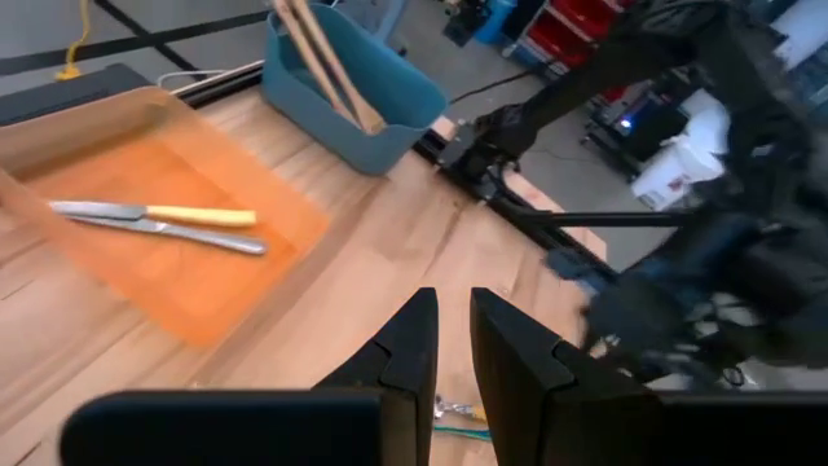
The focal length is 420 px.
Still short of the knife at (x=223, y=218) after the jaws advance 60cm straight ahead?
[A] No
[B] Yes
A
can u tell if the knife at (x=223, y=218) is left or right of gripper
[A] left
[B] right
A
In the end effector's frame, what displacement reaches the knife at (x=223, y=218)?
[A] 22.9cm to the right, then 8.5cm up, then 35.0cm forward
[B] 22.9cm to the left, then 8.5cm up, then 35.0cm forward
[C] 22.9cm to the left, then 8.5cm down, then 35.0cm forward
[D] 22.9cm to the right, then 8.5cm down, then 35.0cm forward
C
